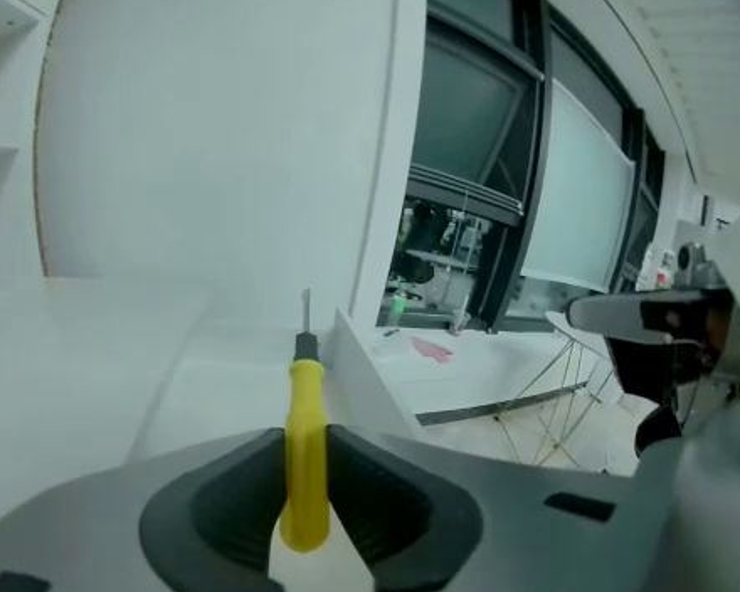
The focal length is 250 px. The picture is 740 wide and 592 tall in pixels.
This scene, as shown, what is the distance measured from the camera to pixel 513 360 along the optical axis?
1.244 metres

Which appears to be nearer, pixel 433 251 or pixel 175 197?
pixel 175 197

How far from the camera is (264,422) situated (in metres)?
0.291

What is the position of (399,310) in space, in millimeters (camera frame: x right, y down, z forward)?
(133, 64, 1160)

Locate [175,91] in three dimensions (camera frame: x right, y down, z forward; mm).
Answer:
(-445, -530, 413)

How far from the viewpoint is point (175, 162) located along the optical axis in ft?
1.569

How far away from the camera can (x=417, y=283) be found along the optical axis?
4.817 ft

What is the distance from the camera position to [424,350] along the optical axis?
109.5 cm

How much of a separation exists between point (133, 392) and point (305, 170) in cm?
63.8

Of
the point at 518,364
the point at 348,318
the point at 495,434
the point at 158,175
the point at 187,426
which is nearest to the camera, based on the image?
the point at 187,426

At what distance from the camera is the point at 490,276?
1.482m

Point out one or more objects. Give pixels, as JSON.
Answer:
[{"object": "yellow handle", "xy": [305, 449]}]

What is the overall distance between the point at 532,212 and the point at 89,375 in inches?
66.28

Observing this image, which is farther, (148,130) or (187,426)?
(148,130)

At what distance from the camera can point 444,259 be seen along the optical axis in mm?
1480

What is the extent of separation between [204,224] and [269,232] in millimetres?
181

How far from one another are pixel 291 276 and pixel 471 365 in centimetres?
86.6

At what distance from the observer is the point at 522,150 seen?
1.250 meters
